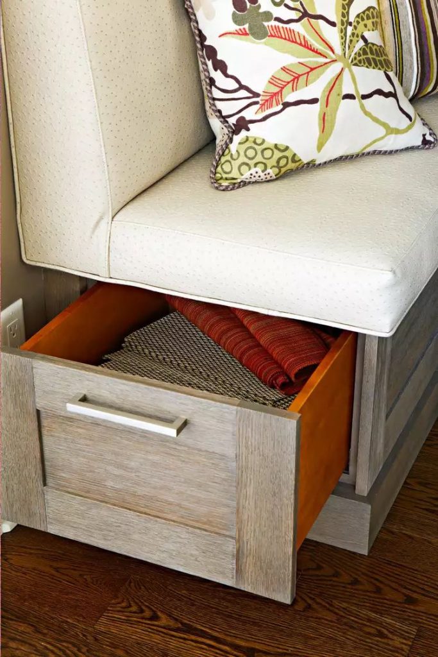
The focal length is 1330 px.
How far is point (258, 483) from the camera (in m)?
2.23
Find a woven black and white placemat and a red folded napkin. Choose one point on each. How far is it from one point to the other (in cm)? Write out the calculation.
Woven black and white placemat: at (189, 362), depth ≈ 255.1 cm
Red folded napkin: at (261, 341), depth ≈ 246.3 cm
Gap in the image plane ≈ 14.1 cm
Depth gap = 255.1 − 246.3 = 8.8 cm
Straight-line distance = √(gap in the image plane² + depth gap²) = √(14.1² + 8.8²) = 16.6 cm
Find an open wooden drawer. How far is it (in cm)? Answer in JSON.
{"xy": [181, 452], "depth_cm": 226.6}
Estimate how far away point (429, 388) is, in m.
2.85
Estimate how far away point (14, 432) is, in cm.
239.9
